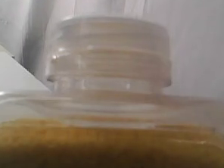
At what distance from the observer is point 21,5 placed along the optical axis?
1.226 metres

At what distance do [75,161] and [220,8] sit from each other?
1.856ft

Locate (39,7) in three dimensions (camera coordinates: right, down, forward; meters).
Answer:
(-0.220, -0.234, 1.121)

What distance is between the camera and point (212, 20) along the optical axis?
617 mm

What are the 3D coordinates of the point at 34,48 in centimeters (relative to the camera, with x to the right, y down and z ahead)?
(-24.8, -11.5, 118.5)

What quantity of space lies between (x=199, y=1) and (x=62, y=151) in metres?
0.594

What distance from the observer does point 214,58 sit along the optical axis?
2.046 ft

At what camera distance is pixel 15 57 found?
1.312 m

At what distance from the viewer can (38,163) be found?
8.2 centimetres

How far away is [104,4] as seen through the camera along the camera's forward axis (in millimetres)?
854

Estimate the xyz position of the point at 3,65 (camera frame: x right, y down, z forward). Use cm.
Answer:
(-29.1, -5.0, 99.6)

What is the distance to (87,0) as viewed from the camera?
0.910m

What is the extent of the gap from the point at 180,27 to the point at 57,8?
0.469 metres

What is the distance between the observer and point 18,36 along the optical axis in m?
1.273

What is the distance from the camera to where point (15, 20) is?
1283mm
